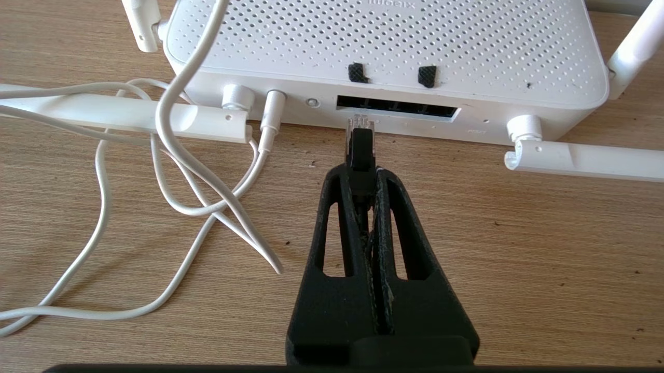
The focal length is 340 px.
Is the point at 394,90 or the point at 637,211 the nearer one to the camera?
the point at 394,90

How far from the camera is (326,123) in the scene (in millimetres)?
165

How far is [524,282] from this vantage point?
0.148 meters

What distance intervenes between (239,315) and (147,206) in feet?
0.212

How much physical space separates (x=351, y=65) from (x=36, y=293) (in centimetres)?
15.8

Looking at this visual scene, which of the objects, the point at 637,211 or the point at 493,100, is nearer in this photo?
the point at 493,100

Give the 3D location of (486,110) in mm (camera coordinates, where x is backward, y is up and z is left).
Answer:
(-143, 35, -66)

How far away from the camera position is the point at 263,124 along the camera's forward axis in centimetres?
14.0

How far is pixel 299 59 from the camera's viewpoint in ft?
0.461

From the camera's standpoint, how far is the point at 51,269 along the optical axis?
0.450ft

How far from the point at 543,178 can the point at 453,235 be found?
0.188 ft

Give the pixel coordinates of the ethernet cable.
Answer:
(359, 148)

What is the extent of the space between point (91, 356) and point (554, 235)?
0.202 m

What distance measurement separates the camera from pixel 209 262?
0.141m

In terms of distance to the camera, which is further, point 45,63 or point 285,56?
point 45,63

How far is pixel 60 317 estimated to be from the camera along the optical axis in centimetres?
13.0

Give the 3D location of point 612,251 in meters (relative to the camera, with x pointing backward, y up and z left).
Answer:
(-0.155, -0.028, -0.130)

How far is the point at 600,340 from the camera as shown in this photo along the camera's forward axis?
14.0 cm
